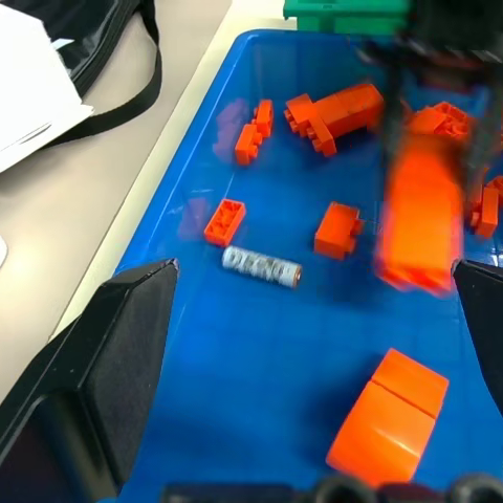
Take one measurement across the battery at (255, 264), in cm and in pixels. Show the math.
Real size ≈ 4.7 cm
Endpoints: (222, 255), (300, 277)
Apparent size = √((300 − 222)² + (277 − 255)²) = 81 px
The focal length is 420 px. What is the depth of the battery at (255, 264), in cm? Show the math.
Distance from the camera = focal length × real size ÷ apparent size = 420 × 4.7 ÷ 81 = 24.4 cm
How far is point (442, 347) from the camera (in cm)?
21.0
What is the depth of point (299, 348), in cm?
21.4
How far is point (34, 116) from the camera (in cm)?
27.9
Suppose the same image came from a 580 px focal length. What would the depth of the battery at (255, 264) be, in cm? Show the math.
Distance from the camera = focal length × real size ÷ apparent size = 580 × 4.7 ÷ 81 = 33.7 cm
